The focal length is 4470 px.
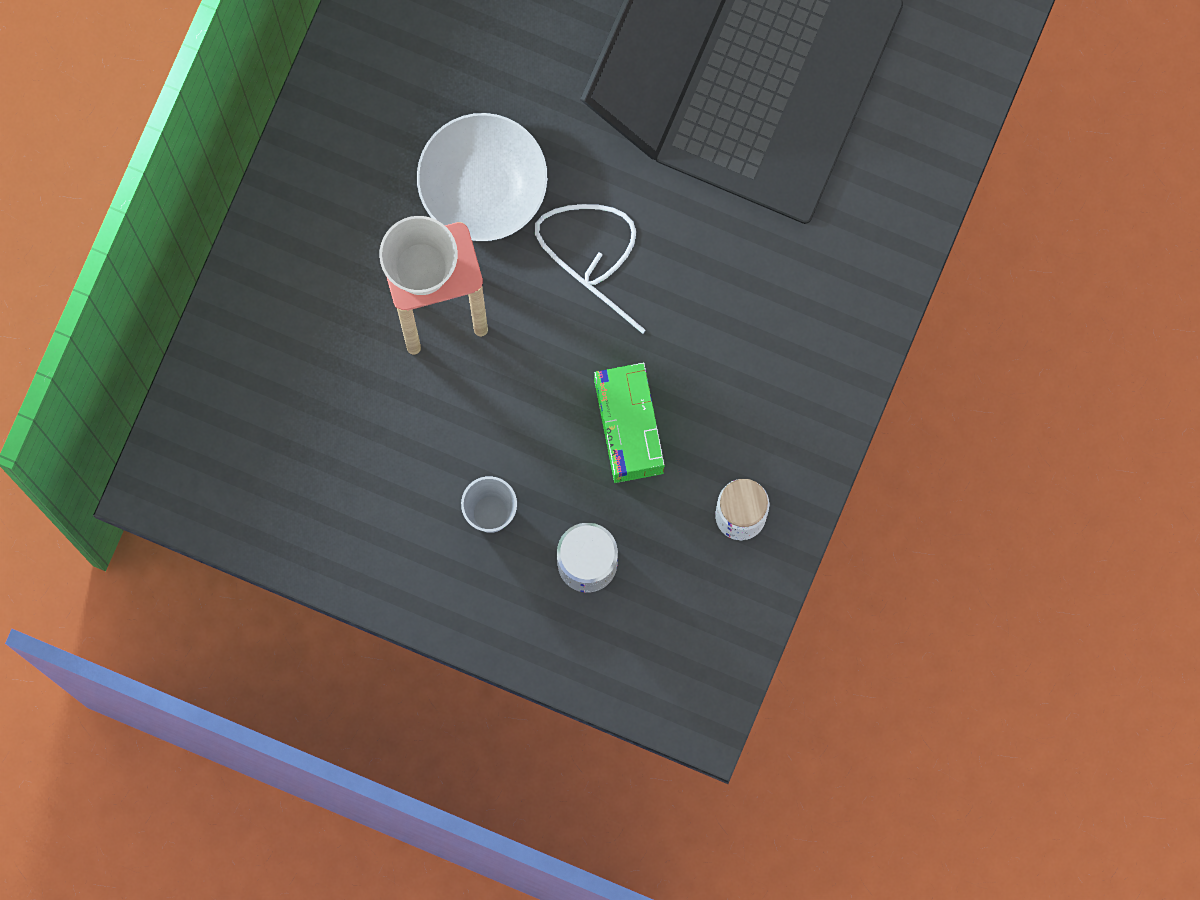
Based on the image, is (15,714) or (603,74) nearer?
(603,74)

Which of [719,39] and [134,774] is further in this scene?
[134,774]

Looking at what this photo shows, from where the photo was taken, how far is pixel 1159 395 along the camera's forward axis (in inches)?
248.16

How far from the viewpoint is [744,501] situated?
5.419 meters

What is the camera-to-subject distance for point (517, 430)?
18.239 feet

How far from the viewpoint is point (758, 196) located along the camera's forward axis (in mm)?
5591

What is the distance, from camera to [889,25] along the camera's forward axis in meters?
5.623

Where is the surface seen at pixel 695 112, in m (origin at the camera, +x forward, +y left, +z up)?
(5.605, -0.120, 0.424)

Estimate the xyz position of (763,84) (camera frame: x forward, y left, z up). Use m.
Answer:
(5.611, -0.205, 0.459)

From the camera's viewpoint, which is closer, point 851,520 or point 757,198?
point 757,198

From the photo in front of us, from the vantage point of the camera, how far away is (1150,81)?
6369 mm

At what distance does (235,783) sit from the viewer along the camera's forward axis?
20.413 ft

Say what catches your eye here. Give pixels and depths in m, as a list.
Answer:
- jar (742, 509): 5.418 m
- cup (489, 504): 5.542 m

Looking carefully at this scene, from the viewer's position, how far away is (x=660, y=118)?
5.579m

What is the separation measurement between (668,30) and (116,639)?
1.304m

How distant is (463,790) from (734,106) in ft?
3.779

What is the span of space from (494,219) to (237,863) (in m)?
1.124

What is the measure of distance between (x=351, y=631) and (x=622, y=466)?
0.895 meters
